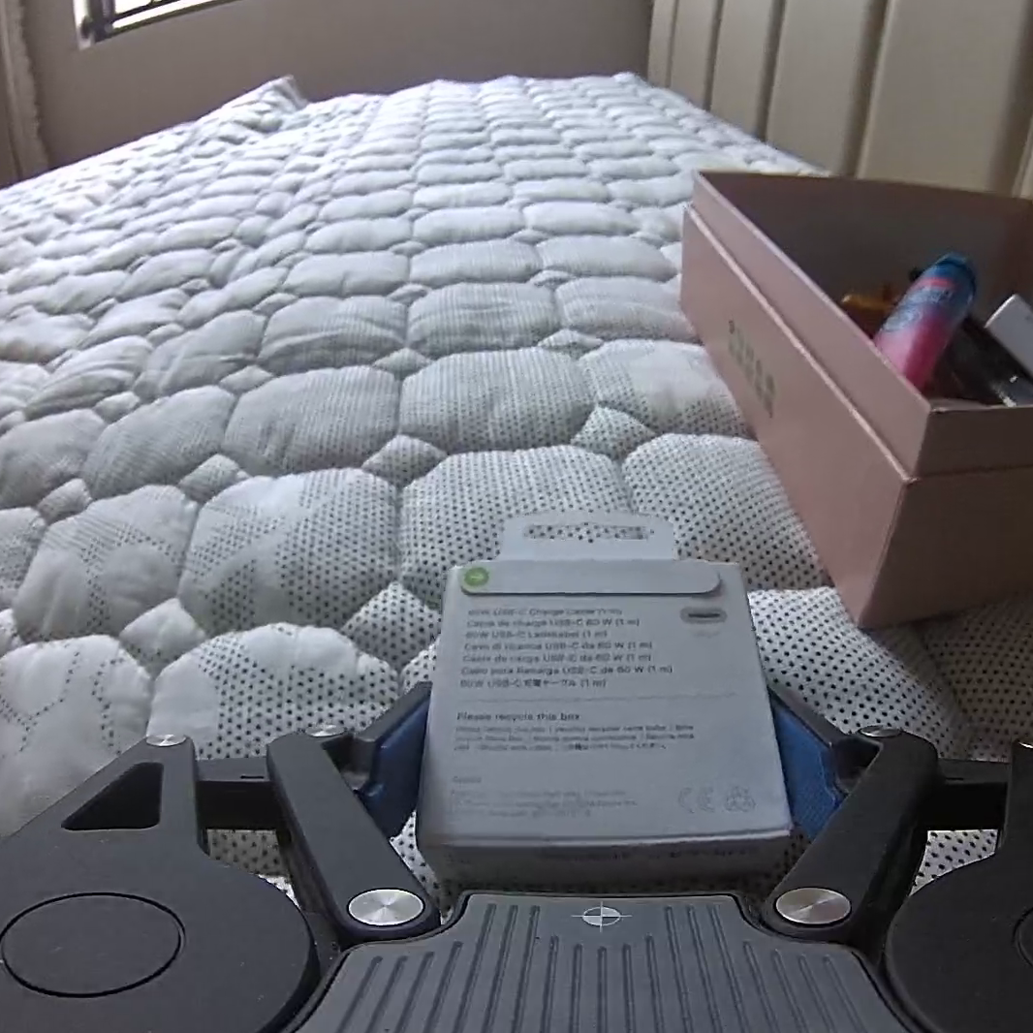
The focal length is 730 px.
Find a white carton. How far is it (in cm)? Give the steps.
Location: (598, 740)
Edges: (431, 700), (768, 700)
Size in pixels = 768 − 431 = 337 px
Physical size ≈ 5.9 cm
Distance = focal length × physical size ÷ size in pixels = 730 × 5.9 ÷ 337 = 12.8 cm
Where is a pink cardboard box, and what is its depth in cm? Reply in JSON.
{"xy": [926, 505], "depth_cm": 15.5}
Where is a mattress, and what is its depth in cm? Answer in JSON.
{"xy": [168, 453], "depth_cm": 23.7}
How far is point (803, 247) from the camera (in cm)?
29.7
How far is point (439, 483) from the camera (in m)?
0.223
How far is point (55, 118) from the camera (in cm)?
139.7
